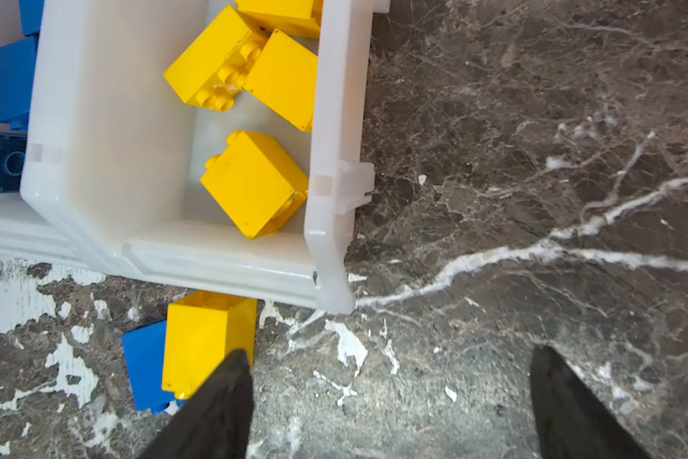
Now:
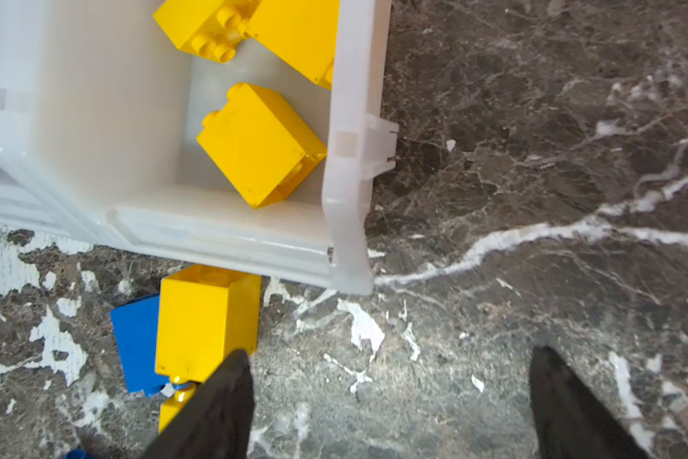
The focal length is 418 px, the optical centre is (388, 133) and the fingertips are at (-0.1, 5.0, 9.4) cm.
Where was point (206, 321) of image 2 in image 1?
[208, 342]
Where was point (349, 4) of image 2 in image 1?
[324, 72]
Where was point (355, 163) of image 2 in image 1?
[331, 200]
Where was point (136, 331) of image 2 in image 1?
[144, 354]
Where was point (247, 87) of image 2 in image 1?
[244, 134]
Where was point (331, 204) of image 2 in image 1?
[313, 236]
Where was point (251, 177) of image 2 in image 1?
[248, 212]
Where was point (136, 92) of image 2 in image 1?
[148, 141]
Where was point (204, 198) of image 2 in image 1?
[206, 231]
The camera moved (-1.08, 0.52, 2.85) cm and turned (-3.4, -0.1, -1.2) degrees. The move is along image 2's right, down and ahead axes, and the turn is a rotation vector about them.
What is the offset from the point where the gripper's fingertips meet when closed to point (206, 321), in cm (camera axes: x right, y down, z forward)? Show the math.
Match in image 1: (208, 342)
Lens distortion: small, but non-square pixels can throw off triangulation
Depth ≈ 17.6 cm
Right of the camera ≈ -7.7 cm
Down from the camera ≈ 7.4 cm
Offset = (right, down, depth) − fingertips = (-7.7, 7.4, 17.6) − (-0.1, 5.0, 9.4) = (-7.6, 2.4, 8.2) cm
Between the fingers? no
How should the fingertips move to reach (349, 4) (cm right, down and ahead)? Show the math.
Match in image 1: (324, 72)
Lens distortion: small
Without the rotation = (324, 72) rotated by (3.4, 0.1, 1.2) degrees = (326, 45)
Parallax in y = 45 − 4 = 41 px
Pixels from centre = 45 − 133 = -88 px
Depth = (focal length × move down − pixels from centre × move ahead) / parallax = (418 × 0.52 − (-88) × 2.85) / 41 = (217.36 − (-250.8)) / 41 = 468.16 / 41 = 11.4 cm
Right of the camera ≈ -1.1 cm
Down from the camera ≈ -3.3 cm
Offset = (right, down, depth) − fingertips = (-1.1, -3.3, 11.4) − (-0.1, 5.0, 9.4) = (-1.0, -8.3, 2.0) cm
Between the fingers? no
